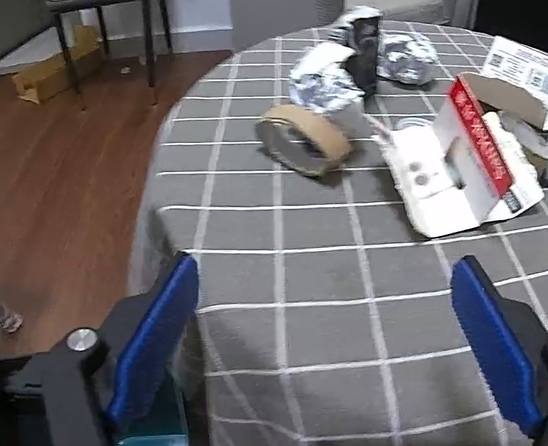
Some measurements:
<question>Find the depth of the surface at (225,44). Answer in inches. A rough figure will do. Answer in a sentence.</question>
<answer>Looking through the camera, the surface at (225,44) is about 65in away.</answer>
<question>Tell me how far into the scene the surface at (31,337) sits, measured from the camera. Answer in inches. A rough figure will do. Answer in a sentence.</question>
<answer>Along the camera's viewing axis, the surface at (31,337) is 29in out.</answer>
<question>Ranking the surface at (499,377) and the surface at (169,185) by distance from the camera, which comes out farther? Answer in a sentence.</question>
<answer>Checking the surface at (499,377) against the surface at (169,185), the farther from the camera turns out to be the surface at (169,185).</answer>
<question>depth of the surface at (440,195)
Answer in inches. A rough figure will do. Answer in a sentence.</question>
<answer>The camera sees the surface at (440,195) at a depth of 8in.</answer>
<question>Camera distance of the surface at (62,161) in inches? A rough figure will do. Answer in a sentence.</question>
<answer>The scene depth at the surface at (62,161) is 45in.</answer>
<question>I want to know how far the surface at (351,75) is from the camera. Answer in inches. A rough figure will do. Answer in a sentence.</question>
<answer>The distance from the camera to the surface at (351,75) is 11in.</answer>
